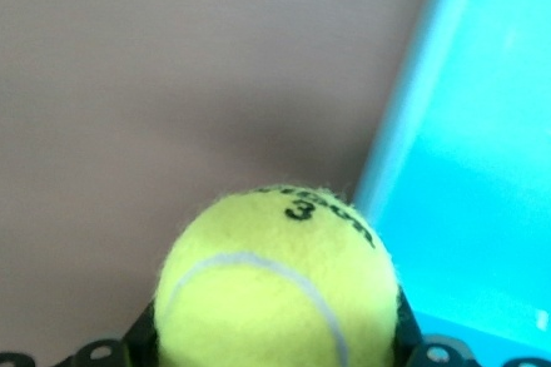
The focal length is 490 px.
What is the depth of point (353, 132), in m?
0.320
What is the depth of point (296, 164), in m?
0.324
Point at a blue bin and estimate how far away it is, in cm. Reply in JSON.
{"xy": [536, 191], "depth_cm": 32.8}
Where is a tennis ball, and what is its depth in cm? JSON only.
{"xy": [278, 297], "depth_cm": 11.3}
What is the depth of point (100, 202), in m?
0.329
